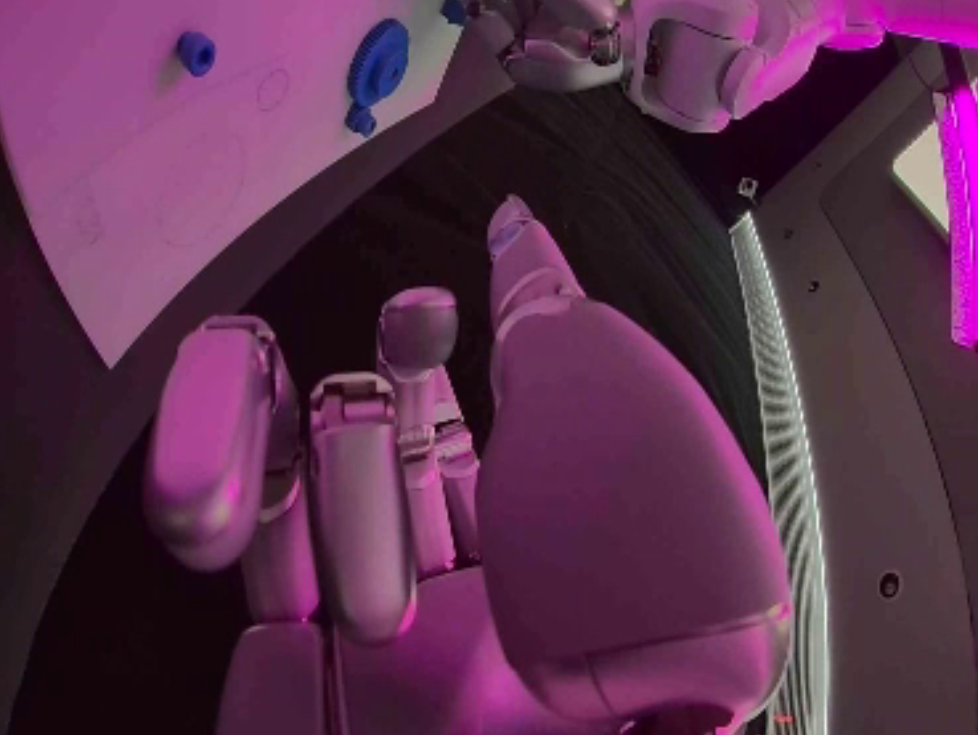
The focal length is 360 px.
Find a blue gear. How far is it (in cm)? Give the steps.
Position in the image: (380, 62)
Edges: (361, 101), (399, 25)
Size in the image = √((399 - 361)² + (101 - 25)²) = 85 px
Actual size ≈ 5.5 cm
Distance from the camera = focal length · actual size / size in the image = 360 · 5.5 / 85 = 23.3 cm
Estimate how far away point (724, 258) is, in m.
2.227
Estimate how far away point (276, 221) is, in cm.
25.9
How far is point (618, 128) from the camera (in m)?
2.027
